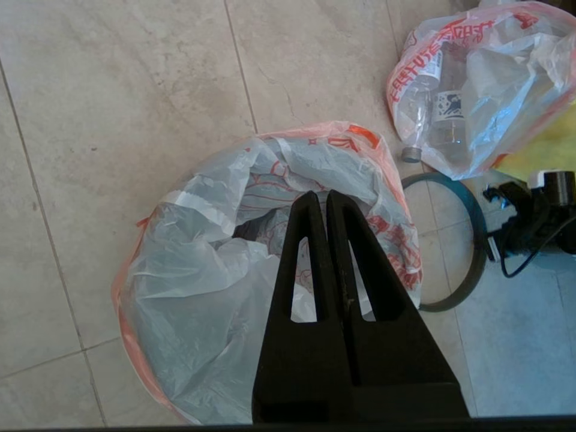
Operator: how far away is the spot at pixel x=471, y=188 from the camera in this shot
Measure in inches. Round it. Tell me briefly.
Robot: From the viewpoint of this photo, the spot at pixel x=471, y=188 is 30 in away.
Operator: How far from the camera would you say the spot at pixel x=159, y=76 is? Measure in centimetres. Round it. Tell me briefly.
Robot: Relative to the camera, the spot at pixel x=159, y=76 sits at a depth of 55 cm.
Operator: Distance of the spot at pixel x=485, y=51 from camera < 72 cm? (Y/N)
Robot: Y
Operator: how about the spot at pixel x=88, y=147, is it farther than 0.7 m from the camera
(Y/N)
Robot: N
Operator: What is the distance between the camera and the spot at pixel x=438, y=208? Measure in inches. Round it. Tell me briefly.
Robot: The camera is separated from the spot at pixel x=438, y=208 by 29 in.
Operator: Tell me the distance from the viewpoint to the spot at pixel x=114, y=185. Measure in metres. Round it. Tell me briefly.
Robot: The spot at pixel x=114, y=185 appears at a camera distance of 0.52 m.
